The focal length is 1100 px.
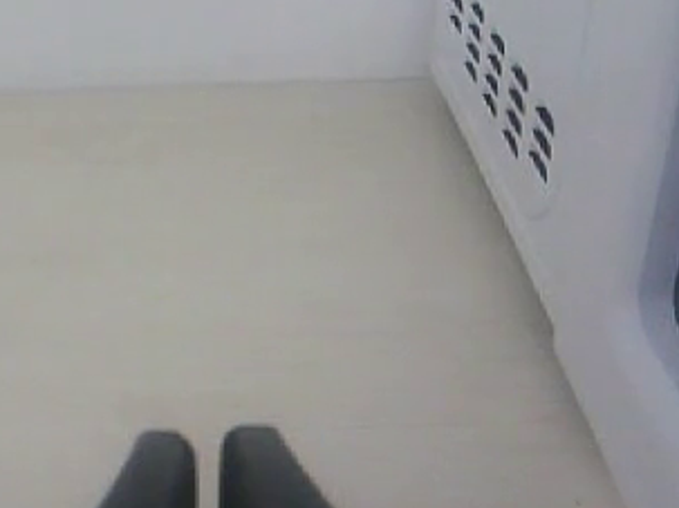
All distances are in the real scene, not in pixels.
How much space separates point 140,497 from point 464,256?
0.398 meters

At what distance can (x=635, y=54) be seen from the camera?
344 millimetres

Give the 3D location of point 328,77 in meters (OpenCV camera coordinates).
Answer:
(-0.007, -0.102, 0.637)

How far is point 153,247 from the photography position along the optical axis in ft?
1.562

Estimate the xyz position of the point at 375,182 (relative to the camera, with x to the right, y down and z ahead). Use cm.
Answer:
(1.7, -3.5, 54.2)

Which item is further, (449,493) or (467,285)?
(467,285)

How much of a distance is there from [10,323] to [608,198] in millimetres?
223

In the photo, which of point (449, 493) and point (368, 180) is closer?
point (449, 493)

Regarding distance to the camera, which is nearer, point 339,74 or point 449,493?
point 449,493

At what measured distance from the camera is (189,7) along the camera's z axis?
602 mm

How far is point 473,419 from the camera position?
39.2 cm

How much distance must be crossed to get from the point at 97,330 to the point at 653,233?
20.3 cm

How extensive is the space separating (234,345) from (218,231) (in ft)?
0.288

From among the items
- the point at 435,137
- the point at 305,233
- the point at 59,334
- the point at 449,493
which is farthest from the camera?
the point at 435,137

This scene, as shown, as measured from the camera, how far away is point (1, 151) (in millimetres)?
547

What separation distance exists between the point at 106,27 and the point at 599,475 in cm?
37.1

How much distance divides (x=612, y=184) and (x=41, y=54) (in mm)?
364

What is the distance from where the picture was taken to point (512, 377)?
415 millimetres

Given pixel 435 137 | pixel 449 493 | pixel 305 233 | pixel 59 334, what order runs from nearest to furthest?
pixel 449 493, pixel 59 334, pixel 305 233, pixel 435 137

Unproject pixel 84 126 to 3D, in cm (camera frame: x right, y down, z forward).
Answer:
(-13.6, -6.9, 57.9)

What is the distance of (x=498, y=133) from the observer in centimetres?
47.1

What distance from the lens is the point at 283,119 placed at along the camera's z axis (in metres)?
0.601

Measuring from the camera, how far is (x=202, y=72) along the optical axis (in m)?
0.625
